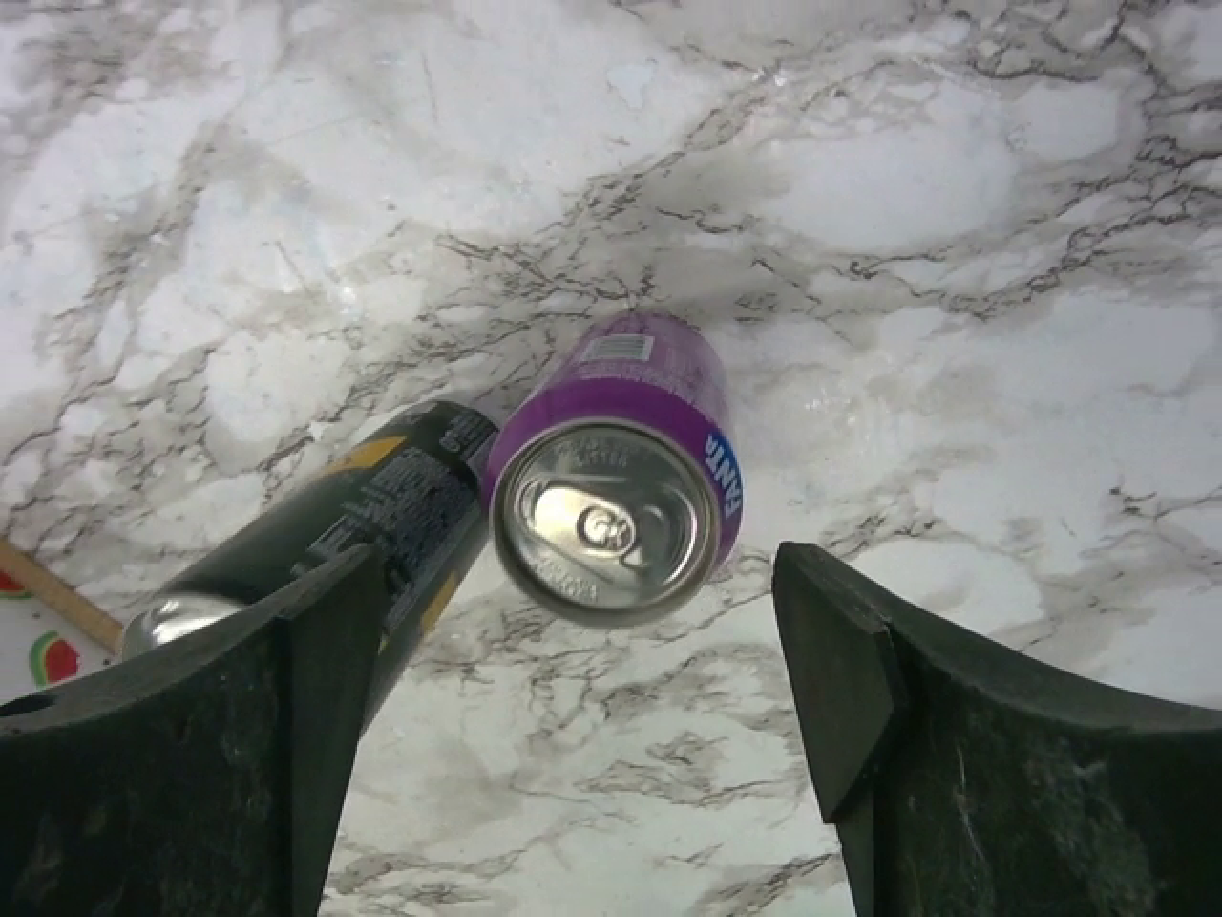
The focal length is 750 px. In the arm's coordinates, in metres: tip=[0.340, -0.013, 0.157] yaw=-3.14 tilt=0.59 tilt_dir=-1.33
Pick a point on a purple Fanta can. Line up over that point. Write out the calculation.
Purple Fanta can: pixel (613, 488)
Where the gripper would land: (599, 508)
Error right in the picture ≈ 0.003 m
Error up in the picture ≈ 0.005 m
Picture right, in the arm's axes = (cos(yaw), sin(yaw)) = (cos(-3.14), sin(-3.14)) = (-1.000, -0.002)
Picture up, in the arm's axes = (-sin(yaw), cos(yaw)) = (0.002, -1.000)
Move = error right * picture right + error up * picture up = 0.003 * (-1.000, -0.002) + 0.005 * (0.002, -1.000) = (-0.003, -0.005) m
Target = tip + move = (0.340, -0.013) + (-0.003, -0.005) = (0.337, -0.018) m
Distance to move = sqrt((-0.003)^2 + (-0.005)^2) = 0.006 m
Already lined up (within 0.02 m)? 0.006 < 0.02, so yes
